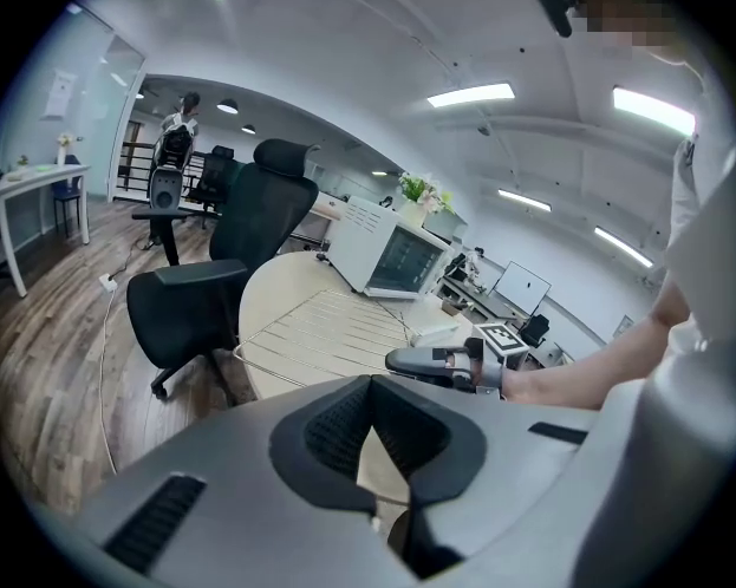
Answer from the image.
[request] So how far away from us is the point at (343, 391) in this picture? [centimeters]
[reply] 8.7
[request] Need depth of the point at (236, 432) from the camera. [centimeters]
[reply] 4.6
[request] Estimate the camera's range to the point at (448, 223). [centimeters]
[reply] 518.0
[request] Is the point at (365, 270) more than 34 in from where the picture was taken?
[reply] no
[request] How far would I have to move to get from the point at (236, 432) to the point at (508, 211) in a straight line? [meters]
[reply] 5.988
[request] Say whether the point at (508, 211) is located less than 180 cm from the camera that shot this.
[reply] no
